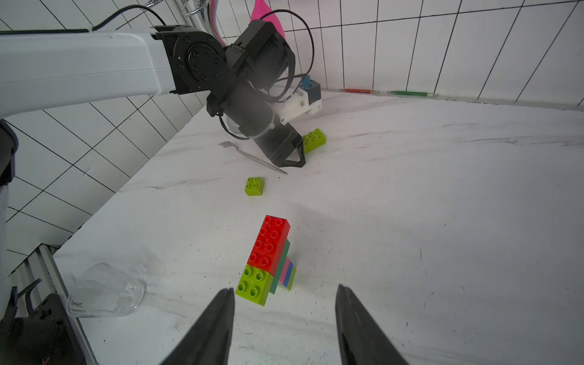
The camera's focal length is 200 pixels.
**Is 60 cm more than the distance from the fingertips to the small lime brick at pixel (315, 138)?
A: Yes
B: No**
A

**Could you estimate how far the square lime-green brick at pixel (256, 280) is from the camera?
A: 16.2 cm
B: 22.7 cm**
B

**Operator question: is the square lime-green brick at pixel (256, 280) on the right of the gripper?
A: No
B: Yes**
A

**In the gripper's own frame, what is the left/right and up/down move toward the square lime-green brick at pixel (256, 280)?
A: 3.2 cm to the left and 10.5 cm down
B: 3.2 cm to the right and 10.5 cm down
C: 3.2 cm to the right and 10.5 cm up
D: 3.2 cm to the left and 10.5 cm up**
A

